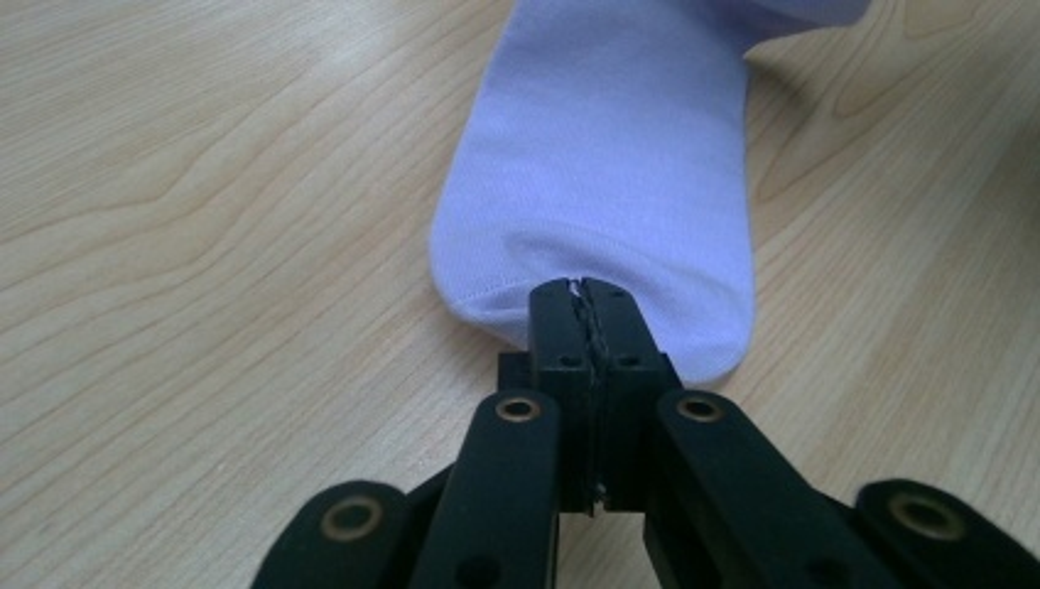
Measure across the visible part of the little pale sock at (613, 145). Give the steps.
True size ~ 8.3 cm
Edge pixels: (478, 98), (744, 191)
Size in the image = sqrt((744 - 478)**2 + (191 - 98)**2) = 282 px
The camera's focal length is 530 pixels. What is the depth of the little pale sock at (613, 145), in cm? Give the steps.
Depth = focal length * true size / size in the image = 530 * 8.3 / 282 = 15.6 cm
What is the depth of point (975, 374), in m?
0.131
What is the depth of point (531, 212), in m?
0.131
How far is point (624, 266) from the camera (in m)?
0.119
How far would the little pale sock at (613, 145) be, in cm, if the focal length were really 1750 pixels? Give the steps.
Depth = focal length * true size / size in the image = 1750 * 8.3 / 282 = 51.5 cm
